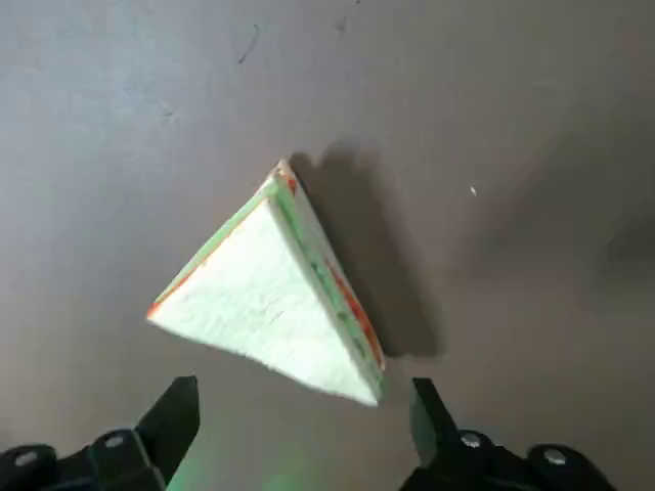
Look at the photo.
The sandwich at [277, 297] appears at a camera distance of 21 cm.
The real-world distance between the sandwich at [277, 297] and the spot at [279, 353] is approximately 4 cm.
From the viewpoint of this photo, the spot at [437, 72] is 18 cm away.
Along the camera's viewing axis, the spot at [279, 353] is 23 cm out.
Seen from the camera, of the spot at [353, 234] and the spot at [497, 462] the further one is the spot at [353, 234].
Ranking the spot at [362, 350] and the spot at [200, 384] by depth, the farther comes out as the spot at [200, 384].
